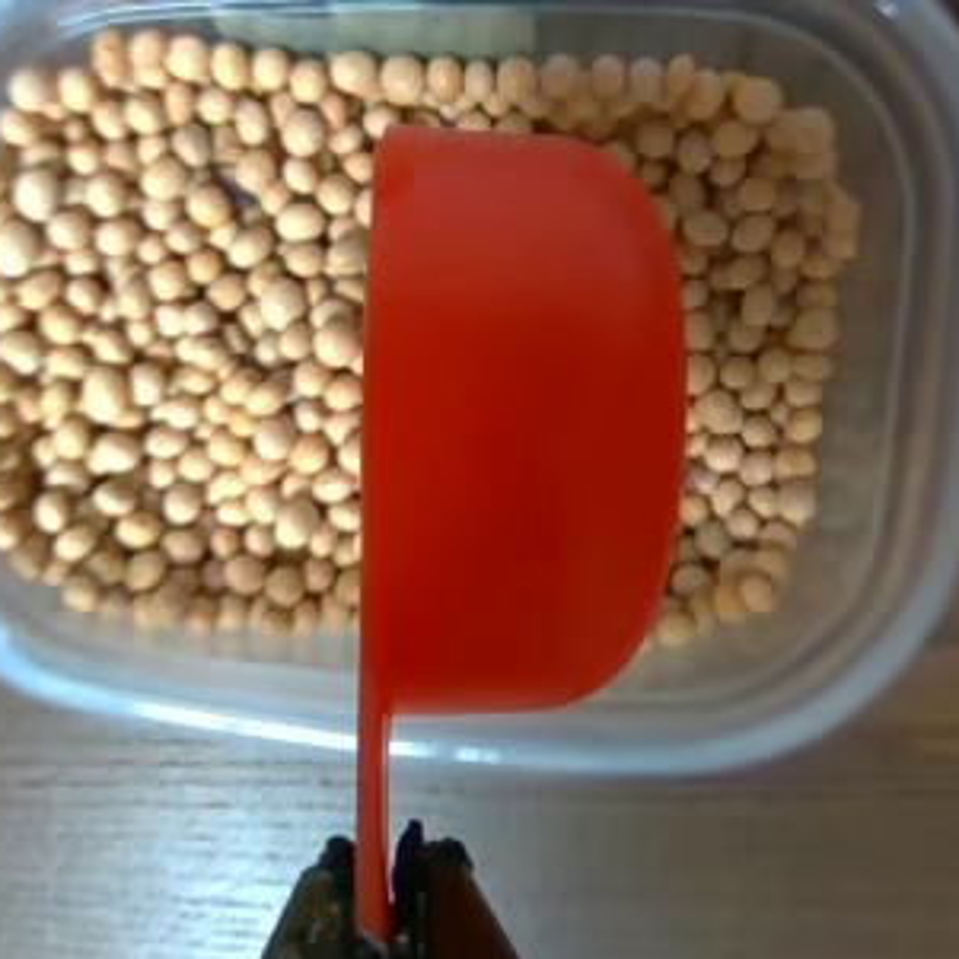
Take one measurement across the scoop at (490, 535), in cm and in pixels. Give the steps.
Real size ≈ 2.9 cm
Edge pixels: (364, 533), (670, 538)
Apparent size = √((670 − 364)² + (538 − 533)²) = 306 px
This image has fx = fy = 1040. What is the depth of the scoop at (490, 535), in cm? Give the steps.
Depth = focal length × real size ÷ apparent size = 1040 × 2.9 ÷ 306 = 9.9 cm
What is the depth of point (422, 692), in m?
0.096
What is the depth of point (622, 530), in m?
0.095
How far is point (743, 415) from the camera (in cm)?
16.1
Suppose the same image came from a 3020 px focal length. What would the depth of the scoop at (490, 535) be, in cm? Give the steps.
Depth = focal length × real size ÷ apparent size = 3020 × 2.9 ÷ 306 = 28.6 cm
